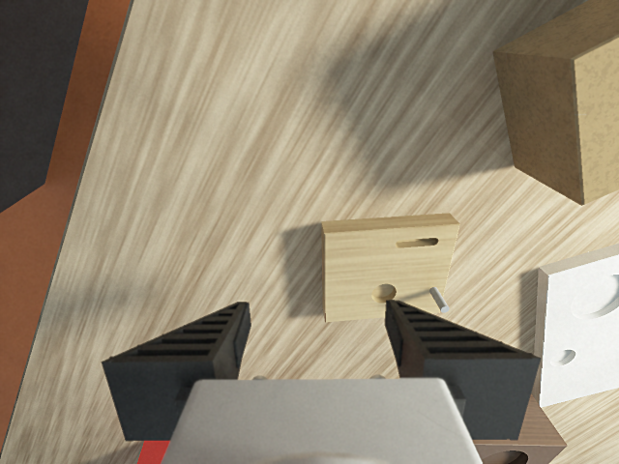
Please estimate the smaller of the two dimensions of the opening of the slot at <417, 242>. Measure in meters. 0.006 m
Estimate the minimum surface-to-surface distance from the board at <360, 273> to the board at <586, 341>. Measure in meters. 0.072 m
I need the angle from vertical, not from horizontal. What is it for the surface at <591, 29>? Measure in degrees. 0°
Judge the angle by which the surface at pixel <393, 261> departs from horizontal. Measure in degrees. 0°
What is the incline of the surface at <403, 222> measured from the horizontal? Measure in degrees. 89°
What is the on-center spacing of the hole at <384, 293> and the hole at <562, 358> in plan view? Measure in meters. 0.178 m
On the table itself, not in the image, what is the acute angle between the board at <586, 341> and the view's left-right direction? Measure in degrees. 72°
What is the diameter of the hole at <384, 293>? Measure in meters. 0.016 m
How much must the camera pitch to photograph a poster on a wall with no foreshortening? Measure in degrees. 59°
